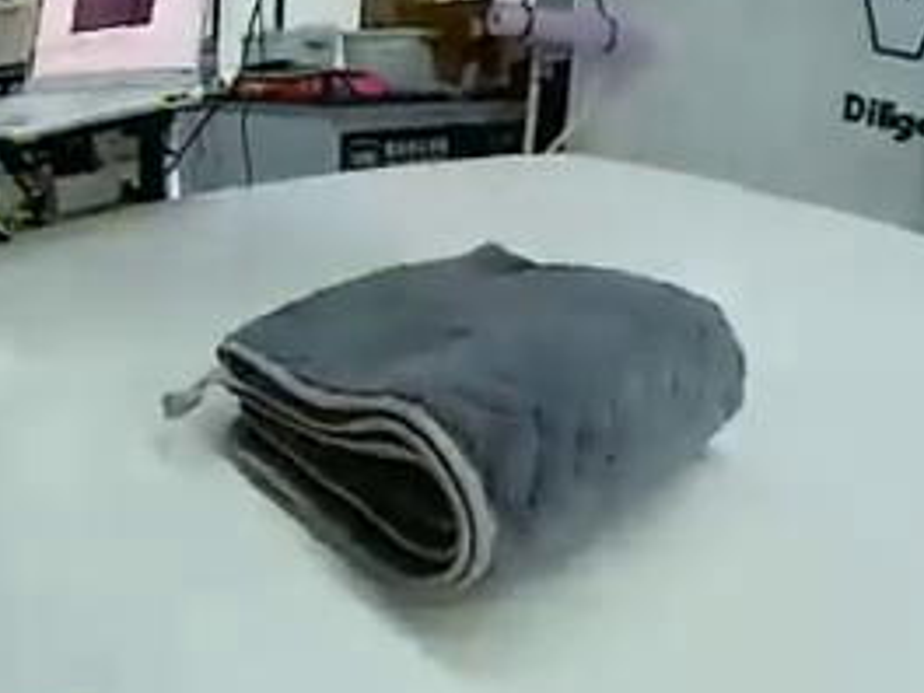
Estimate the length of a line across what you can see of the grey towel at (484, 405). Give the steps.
Actual span ≈ 20.8 cm
Edges: (265, 485), (726, 319)
Span in pixels = √((726 - 265)² + (485 - 319)²) = 490 px
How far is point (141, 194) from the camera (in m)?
0.86
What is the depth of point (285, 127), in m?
2.38
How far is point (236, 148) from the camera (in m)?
2.55
